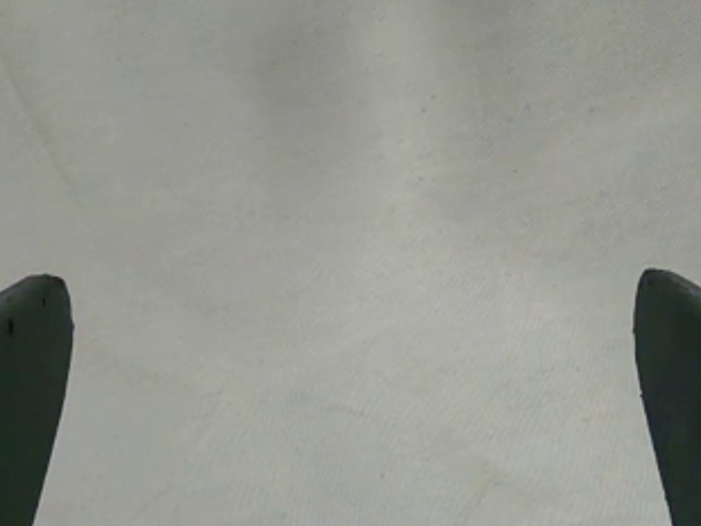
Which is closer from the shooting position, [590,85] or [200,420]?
[590,85]

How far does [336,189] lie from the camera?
0.23m

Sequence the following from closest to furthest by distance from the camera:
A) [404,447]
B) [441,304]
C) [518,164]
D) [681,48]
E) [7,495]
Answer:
[7,495] → [681,48] → [518,164] → [441,304] → [404,447]

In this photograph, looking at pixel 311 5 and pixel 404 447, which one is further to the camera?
pixel 404 447

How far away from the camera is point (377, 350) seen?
25.0 cm

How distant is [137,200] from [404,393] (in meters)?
0.08

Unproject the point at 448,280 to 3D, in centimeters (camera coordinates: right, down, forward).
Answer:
(2.3, 0.4, 23.6)

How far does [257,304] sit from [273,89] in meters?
0.06

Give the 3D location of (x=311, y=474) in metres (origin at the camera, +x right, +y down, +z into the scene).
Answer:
(-0.010, 0.057, 0.273)

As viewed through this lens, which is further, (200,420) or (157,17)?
(200,420)

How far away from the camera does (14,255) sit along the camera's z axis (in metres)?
0.27

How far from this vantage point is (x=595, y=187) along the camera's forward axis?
216mm

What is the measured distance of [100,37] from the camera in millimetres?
230

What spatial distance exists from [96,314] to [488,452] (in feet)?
0.36

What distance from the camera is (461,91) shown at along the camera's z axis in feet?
0.70

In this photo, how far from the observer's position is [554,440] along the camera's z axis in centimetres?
24.8

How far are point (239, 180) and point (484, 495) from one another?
104 mm

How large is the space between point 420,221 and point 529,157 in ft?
0.10

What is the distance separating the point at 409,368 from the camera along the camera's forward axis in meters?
0.25

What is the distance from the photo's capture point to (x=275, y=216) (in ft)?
0.79

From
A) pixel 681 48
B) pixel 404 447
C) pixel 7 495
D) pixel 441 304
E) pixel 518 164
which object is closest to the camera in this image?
pixel 7 495

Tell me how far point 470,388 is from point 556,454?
0.091 ft

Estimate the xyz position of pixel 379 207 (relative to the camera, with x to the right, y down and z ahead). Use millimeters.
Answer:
(7, -13, 232)
